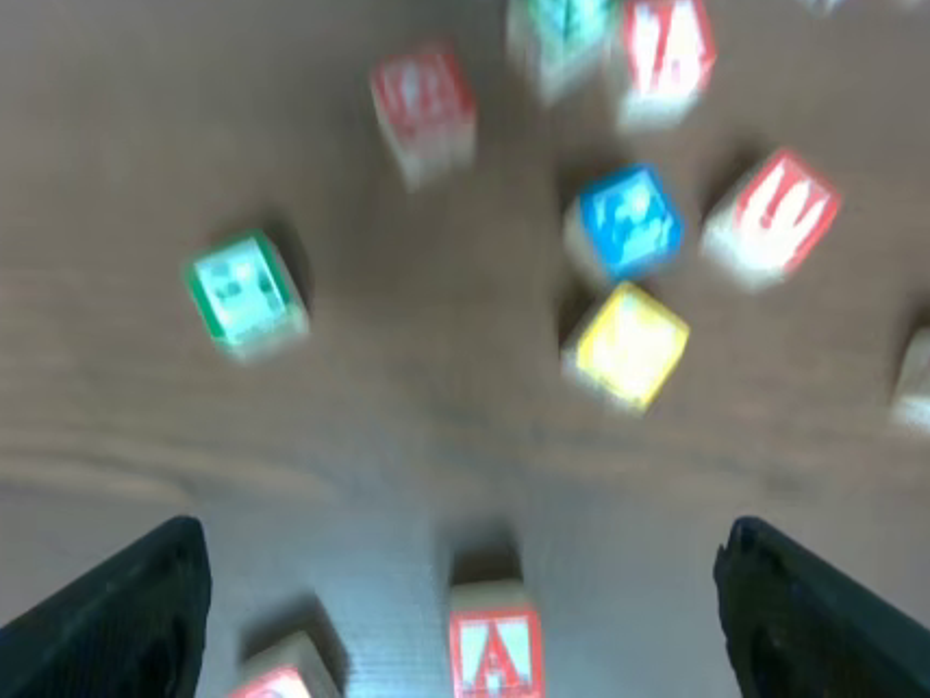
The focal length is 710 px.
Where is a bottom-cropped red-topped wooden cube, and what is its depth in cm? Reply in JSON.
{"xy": [494, 622], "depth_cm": 23.1}
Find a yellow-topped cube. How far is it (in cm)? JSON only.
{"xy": [624, 349], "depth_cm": 24.5}
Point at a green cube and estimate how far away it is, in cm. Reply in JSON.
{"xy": [244, 292], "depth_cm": 24.1}
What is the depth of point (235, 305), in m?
0.240
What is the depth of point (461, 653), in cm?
22.9
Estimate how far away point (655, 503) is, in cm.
26.9
